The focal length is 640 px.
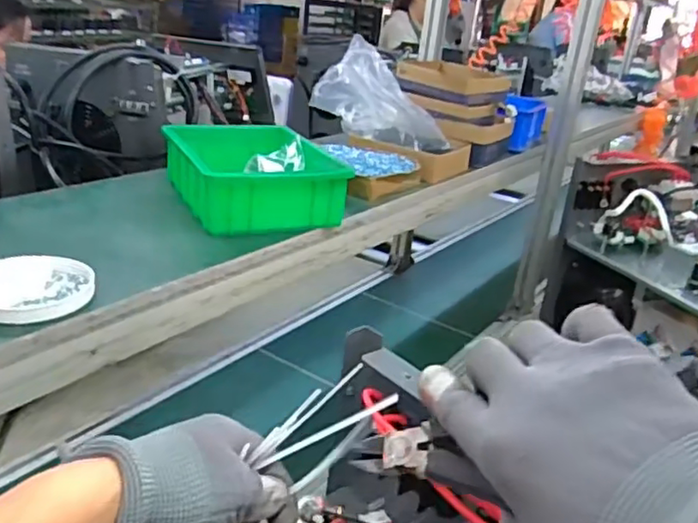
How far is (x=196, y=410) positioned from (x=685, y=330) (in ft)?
2.632

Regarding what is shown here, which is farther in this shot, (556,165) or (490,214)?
(490,214)

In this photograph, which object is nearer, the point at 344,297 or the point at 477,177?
the point at 477,177

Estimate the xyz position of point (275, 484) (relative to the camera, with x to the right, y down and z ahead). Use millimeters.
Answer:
(-39, 118, 338)

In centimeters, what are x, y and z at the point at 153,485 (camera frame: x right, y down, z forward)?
(-7.9, 9.1, 26.0)

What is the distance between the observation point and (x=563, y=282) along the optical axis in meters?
1.213

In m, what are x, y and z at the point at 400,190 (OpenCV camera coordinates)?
(0.074, -0.102, 0.923)

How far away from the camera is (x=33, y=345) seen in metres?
0.486

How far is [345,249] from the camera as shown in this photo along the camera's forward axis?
32.32 inches

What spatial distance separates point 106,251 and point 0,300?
164 millimetres

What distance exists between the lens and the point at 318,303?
1.478 metres

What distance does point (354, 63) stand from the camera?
104.5cm

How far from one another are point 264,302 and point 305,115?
3.168 ft

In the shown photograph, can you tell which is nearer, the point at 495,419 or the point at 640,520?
the point at 640,520

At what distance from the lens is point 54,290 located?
54.7 cm

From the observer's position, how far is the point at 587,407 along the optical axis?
0.234m

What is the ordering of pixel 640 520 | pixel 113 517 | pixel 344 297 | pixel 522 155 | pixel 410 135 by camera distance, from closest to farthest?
pixel 640 520, pixel 113 517, pixel 410 135, pixel 522 155, pixel 344 297

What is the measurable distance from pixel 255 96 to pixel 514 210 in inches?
45.21

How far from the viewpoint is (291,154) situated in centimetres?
86.5

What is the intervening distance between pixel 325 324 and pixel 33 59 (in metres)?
0.814

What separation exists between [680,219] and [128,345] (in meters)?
0.952

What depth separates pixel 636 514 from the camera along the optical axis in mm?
206

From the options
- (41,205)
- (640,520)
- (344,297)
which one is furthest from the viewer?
(344,297)
